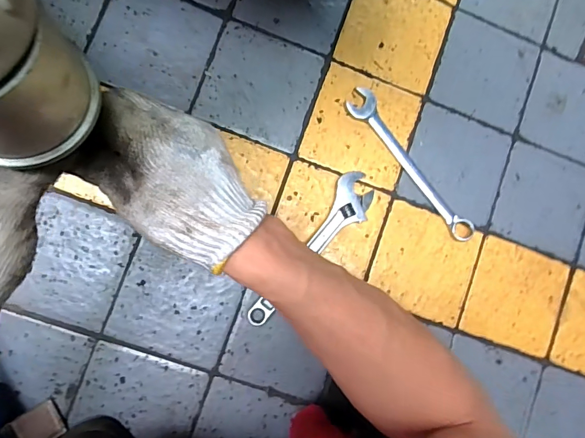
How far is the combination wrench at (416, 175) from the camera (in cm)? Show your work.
Edge pixels: (355, 89), (474, 233)
Real size across the view ≈ 26.9 cm
Apparent size = √((474 - 355)² + (233 - 89)²) = 187 px
Focal length ≈ 410 px
Distance = focal length · real size / apparent size = 410 · 26.9 / 187 = 59.0 cm
